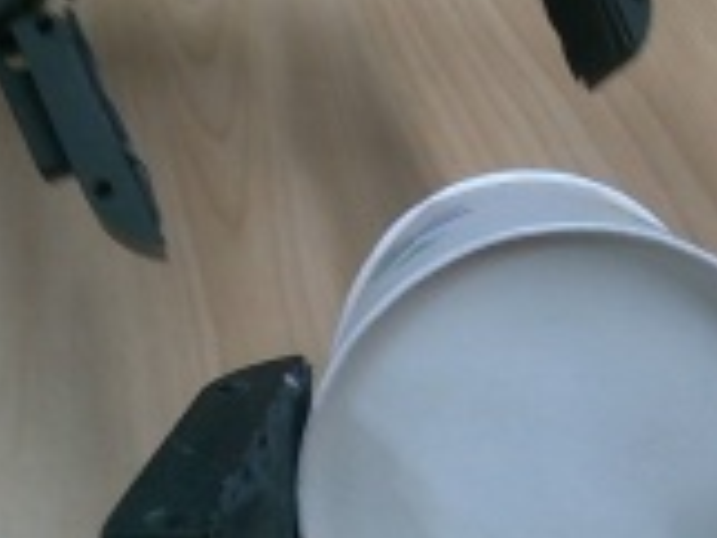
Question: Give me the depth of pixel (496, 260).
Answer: 8.4cm

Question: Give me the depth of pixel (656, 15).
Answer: 32.4cm

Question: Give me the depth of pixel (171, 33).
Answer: 35.4cm

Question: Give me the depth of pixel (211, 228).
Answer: 28.7cm

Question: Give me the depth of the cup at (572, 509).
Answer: 8.5cm

